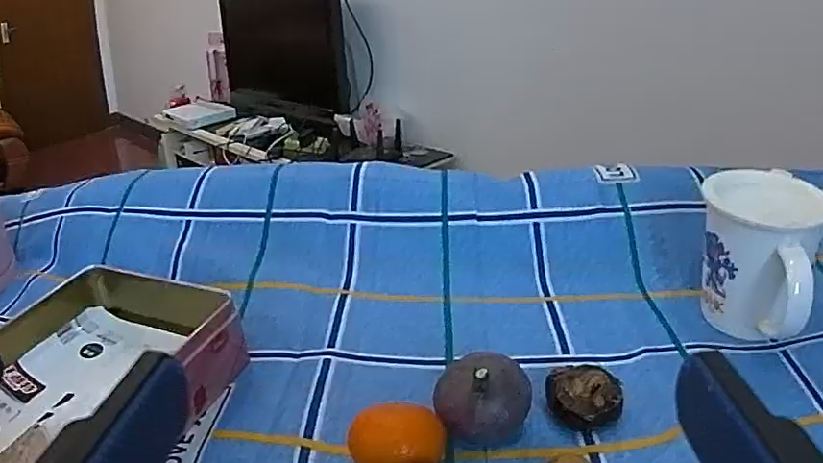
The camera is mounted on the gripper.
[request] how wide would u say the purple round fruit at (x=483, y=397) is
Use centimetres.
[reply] 5 centimetres
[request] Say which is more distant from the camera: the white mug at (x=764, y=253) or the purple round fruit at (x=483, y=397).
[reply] the white mug
